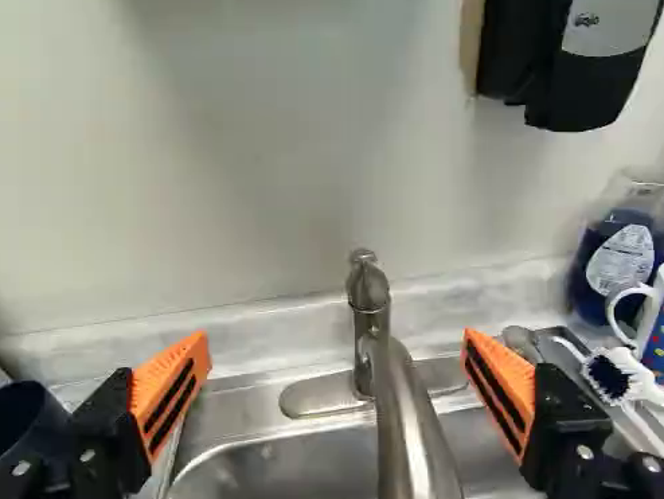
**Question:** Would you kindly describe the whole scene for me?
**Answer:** The view looks over a metal sink with a faucet, set against a plain pale wall. Two orange and black gripper fingers reach in from the left and right. On the right are a bottle of dark blue liquid and a white-handled brush, with a black and grey dispenser on the wall above.

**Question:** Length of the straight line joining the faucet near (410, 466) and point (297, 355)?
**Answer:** 33.7 centimeters

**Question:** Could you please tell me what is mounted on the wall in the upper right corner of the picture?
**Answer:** It is a black and grey wall-mounted dispenser.

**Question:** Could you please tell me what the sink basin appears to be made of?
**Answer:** Stainless steel

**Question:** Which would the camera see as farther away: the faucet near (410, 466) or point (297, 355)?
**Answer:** point (297, 355)

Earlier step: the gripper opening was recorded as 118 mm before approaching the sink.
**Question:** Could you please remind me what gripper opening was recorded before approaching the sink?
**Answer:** 118 mm

